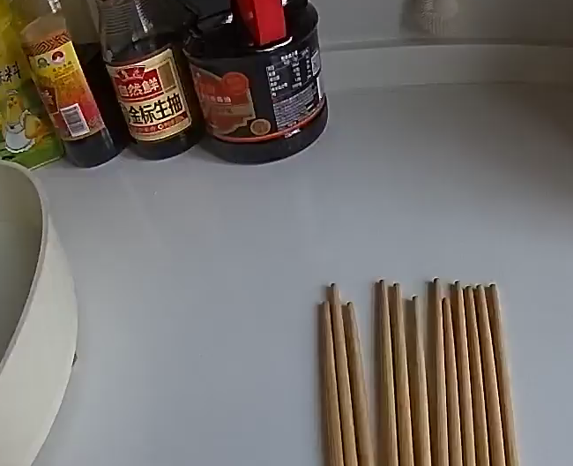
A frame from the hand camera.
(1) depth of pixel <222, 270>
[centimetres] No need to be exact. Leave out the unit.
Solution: 36
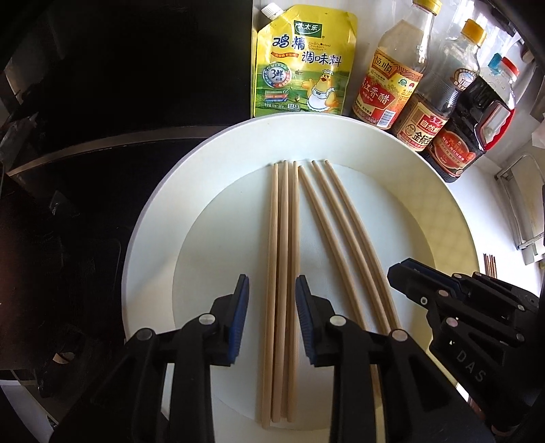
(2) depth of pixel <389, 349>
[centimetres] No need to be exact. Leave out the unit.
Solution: 6
